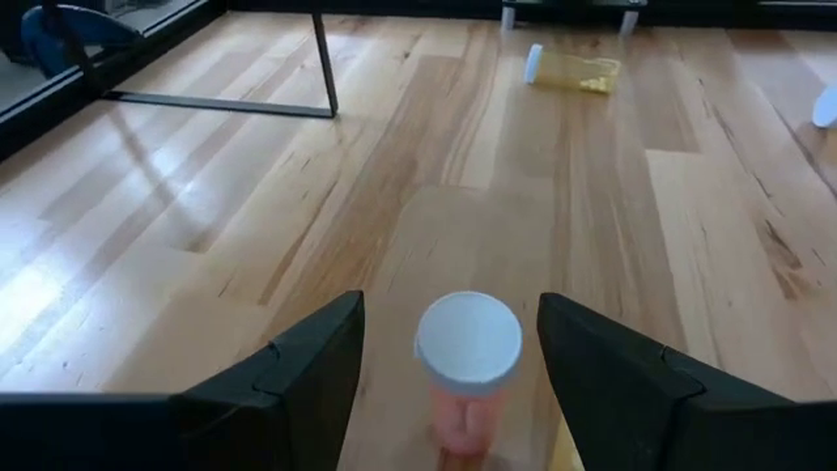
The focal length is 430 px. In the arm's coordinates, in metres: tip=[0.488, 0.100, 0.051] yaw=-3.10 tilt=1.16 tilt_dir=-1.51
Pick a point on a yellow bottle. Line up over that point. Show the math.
Yellow bottle: at (556, 69)
Where the gripper would land: (460, 312)
Offset right in the picture ≈ 0.088 m
Offset up in the picture ≈ 0.245 m
Picture right, in the arm's axes = (cos(yaw), sin(yaw)) = (cos(-3.10), sin(-3.10)) = (-0.999, -0.042)
Picture up, in the arm's axes = (-sin(yaw), cos(yaw)) = (0.042, -0.999)
Move = offset right × picture right + offset up × picture up = 0.088 × (-0.999, -0.042) + 0.245 × (0.042, -0.999) = (-0.078, -0.248) m
Target = tip + move = (0.488, 0.100) + (-0.078, -0.248) = (0.410, -0.148) m
Distance to move = √((-0.078)² + (-0.248)²) = 0.260 m
Lined up before moving (within 0.02 m)? 0.260 ≥ 0.02, so no
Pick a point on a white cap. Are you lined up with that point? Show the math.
White cap: at (468, 335)
Where the gripper would land: (460, 312)
Offset right in the picture ≈ 0.002 m
Offset up in the picture ≈ -0.007 m
Picture right, in the arm's axes = (cos(yaw), sin(yaw)) = (cos(-3.10), sin(-3.10)) = (-0.999, -0.042)
Picture up, in the arm's axes = (-sin(yaw), cos(yaw)) = (0.042, -0.999)
Move = offset right × picture right + offset up × picture up = 0.002 × (-0.999, -0.042) + (-0.007) × (0.042, -0.999) = (-0.002, 0.007) m
Target = tip + move = (0.488, 0.100) + (-0.002, 0.007) = (0.486, 0.107) m
Distance to move = √((-0.002)² + 0.007²) = 0.007 m
Lined up (within 0.02 m)? 0.007 < 0.02, so yes
